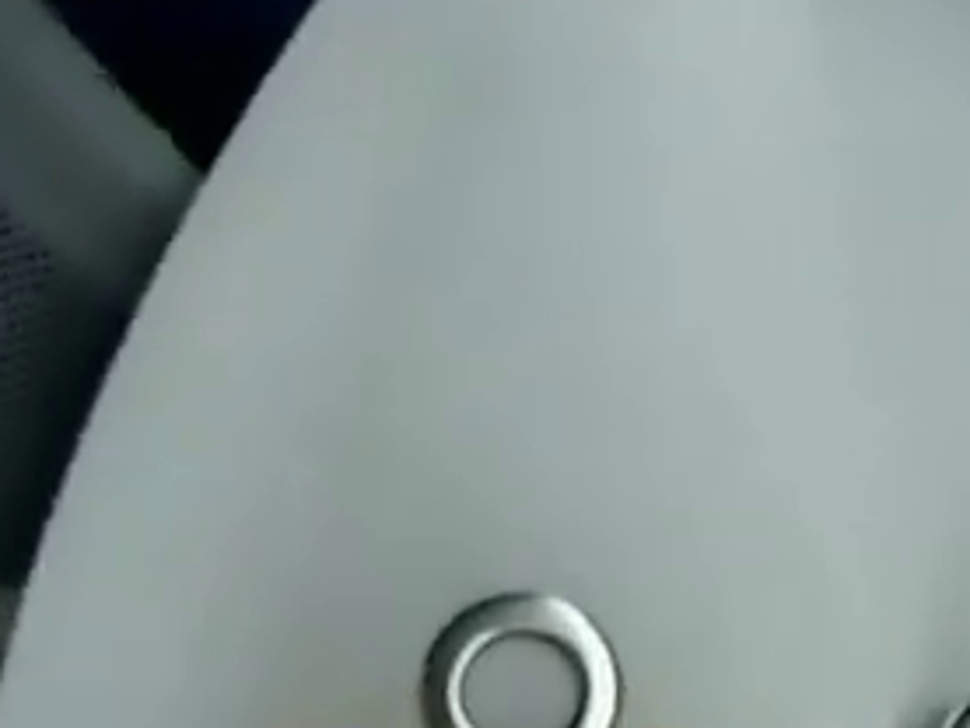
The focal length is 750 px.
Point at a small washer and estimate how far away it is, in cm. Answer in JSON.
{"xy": [558, 621], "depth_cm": 13.1}
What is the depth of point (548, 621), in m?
0.131
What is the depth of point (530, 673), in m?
0.131
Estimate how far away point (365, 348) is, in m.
0.164
